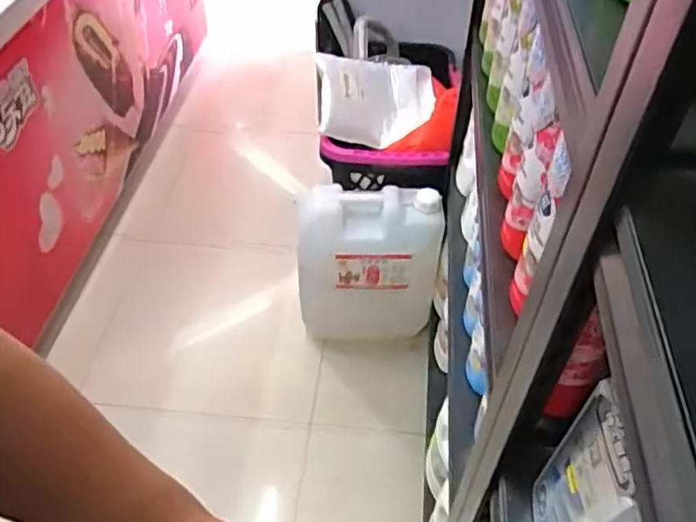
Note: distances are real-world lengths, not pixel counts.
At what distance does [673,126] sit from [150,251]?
75.19 inches

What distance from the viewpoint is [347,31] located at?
5.732ft

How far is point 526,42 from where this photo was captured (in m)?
0.810

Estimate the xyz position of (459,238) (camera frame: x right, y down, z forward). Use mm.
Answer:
(242, -49, 1357)

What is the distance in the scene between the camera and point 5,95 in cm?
148.3

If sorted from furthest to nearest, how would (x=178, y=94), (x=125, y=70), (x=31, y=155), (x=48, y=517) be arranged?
(x=178, y=94) → (x=125, y=70) → (x=31, y=155) → (x=48, y=517)

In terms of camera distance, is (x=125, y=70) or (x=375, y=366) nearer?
(x=375, y=366)

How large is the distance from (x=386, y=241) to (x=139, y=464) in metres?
1.109

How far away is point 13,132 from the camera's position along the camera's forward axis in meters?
1.546

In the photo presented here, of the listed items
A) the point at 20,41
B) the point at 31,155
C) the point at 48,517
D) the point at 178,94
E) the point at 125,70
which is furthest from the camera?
the point at 178,94

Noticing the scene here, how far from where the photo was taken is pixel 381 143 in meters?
1.634

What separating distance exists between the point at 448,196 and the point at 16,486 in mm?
1220

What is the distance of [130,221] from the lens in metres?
2.083

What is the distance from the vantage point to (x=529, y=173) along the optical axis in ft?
2.293

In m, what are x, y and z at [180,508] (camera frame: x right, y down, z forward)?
(-0.120, 0.178, 0.456)

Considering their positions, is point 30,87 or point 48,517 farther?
point 30,87

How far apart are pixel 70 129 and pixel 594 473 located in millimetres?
1755

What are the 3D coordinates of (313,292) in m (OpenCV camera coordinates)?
(-0.088, 0.082, 1.609)

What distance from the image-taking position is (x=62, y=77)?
175.4 centimetres

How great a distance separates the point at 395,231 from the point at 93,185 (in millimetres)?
1021

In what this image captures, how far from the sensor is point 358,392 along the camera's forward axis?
1.667 metres

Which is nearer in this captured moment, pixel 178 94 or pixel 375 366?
pixel 375 366

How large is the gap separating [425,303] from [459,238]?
1.153 ft
